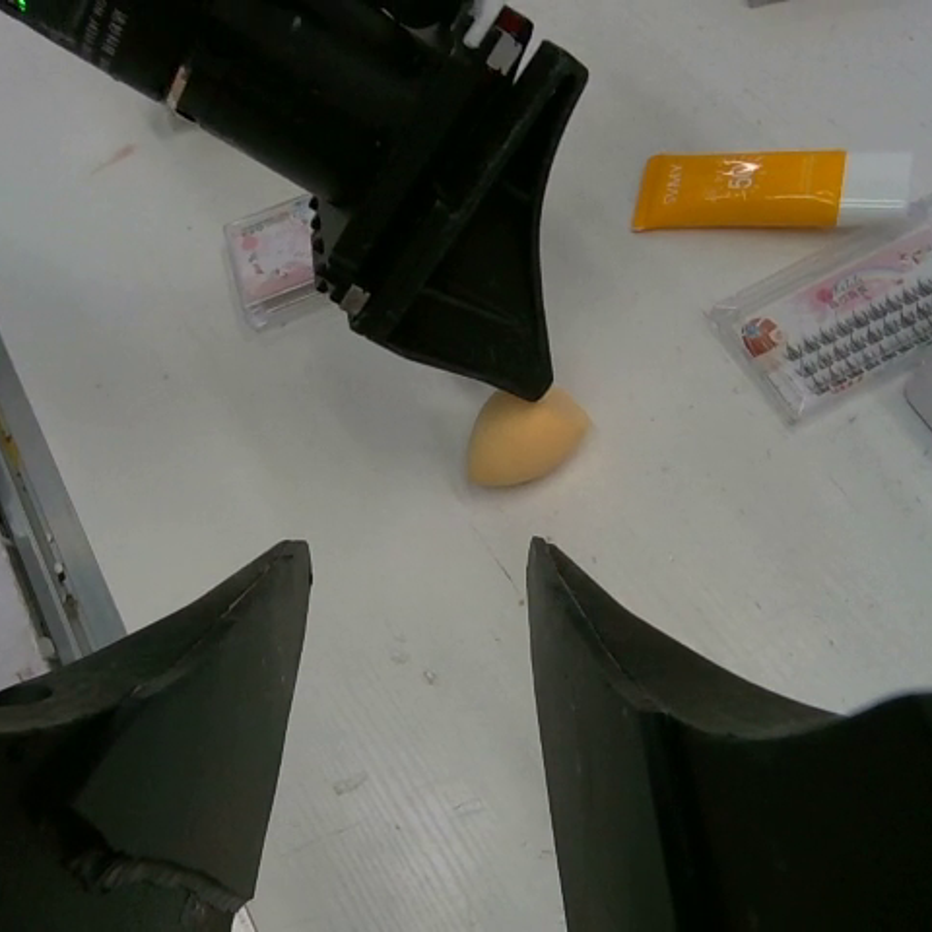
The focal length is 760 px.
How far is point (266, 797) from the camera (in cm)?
11.9
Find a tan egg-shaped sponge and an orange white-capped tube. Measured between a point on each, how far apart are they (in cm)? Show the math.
Tan egg-shaped sponge: at (523, 437), depth ≈ 30.5 cm
Orange white-capped tube: at (826, 185), depth ≈ 33.0 cm
Difference across the image ≈ 17.6 cm
Depth difference = 33.0 - 30.5 = 2.5 cm
Total distance = √(difference across the image² + depth difference²) = √(17.6² + 2.5²) = 17.8 cm
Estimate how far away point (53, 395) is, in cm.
39.5
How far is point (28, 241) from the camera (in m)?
0.44
